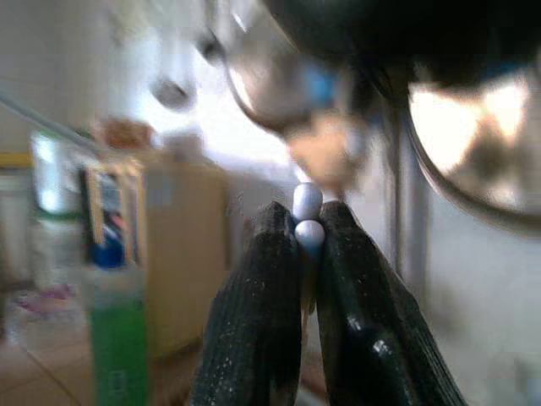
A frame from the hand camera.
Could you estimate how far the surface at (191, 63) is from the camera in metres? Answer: 0.605 metres
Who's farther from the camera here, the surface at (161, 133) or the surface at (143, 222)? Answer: The surface at (161, 133)
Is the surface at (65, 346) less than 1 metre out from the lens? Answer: Yes
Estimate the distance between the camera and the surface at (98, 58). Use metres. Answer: 0.802 metres
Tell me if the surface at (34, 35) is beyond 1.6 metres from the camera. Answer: No
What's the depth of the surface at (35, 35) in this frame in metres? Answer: 0.881 metres
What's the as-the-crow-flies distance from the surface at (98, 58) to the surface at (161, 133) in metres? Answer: 0.300 metres
